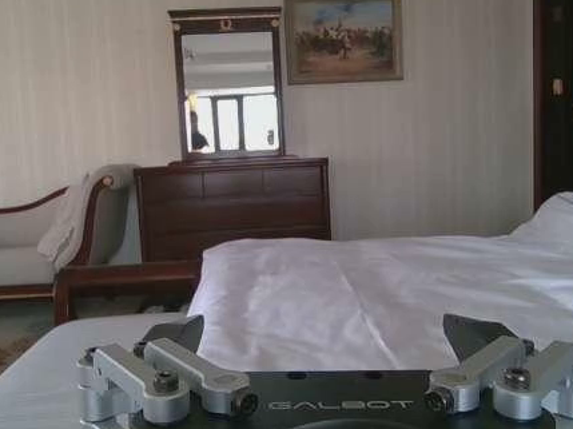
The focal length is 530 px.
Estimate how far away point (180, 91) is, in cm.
349.8
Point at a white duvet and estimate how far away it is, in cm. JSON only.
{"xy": [283, 304], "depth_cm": 105.3}
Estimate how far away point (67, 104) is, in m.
3.498
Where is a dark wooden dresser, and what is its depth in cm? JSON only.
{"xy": [197, 205], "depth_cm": 317.3}
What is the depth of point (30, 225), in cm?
339.6
